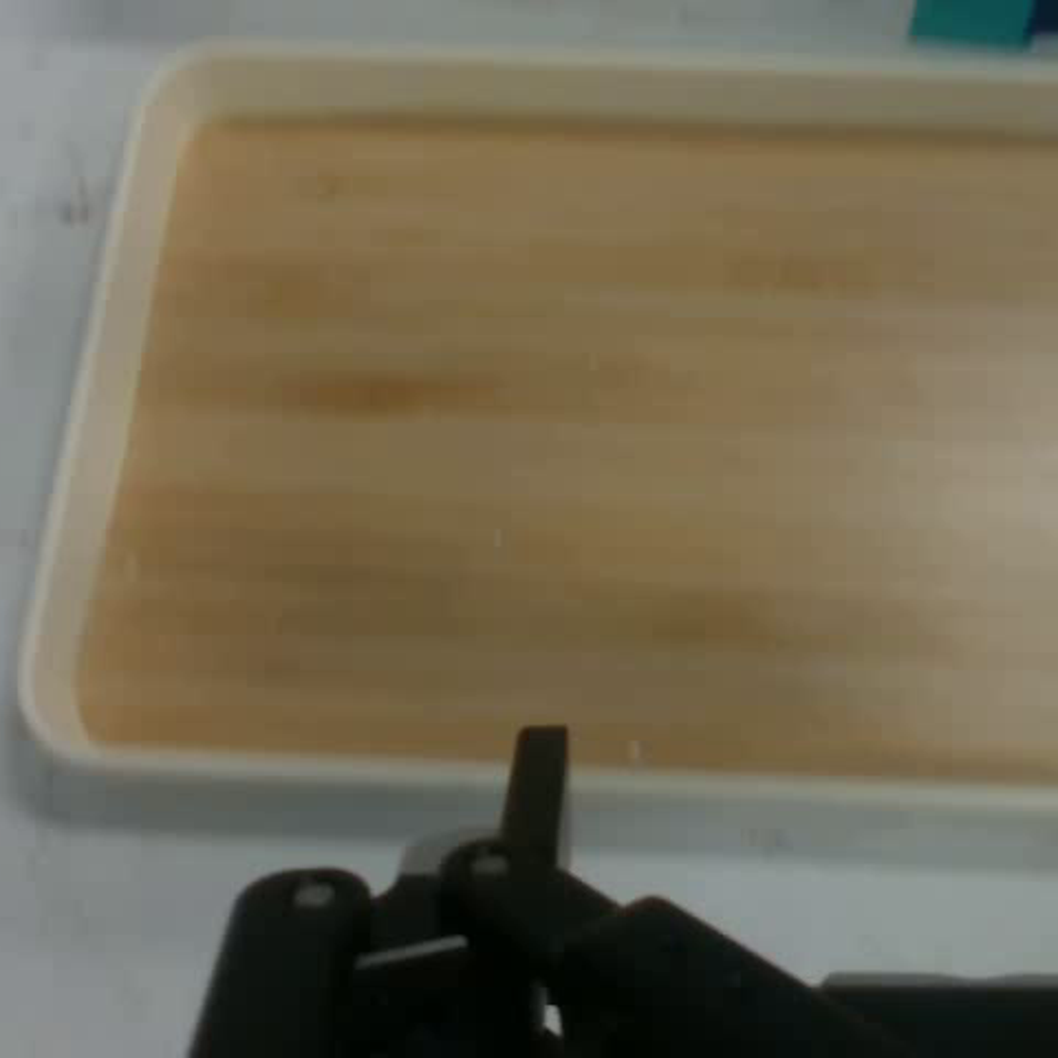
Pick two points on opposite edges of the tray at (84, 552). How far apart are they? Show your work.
Real size: about 19.4 cm
Edges: (678, 810), (688, 62)
Size in pixels = sqrt((688 - 678)^2 + (810 - 62)^2) = 748 px
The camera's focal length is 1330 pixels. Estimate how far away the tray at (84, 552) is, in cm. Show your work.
Distance from the camera = focal length * real size / size in pixels = 1330 * 19.4 / 748 = 34.5 cm
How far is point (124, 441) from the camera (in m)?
0.334
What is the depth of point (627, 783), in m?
0.302
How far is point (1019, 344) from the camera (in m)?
0.344
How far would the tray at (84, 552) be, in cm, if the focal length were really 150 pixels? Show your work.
Distance from the camera = focal length * real size / size in pixels = 150 * 19.4 / 748 = 3.9 cm
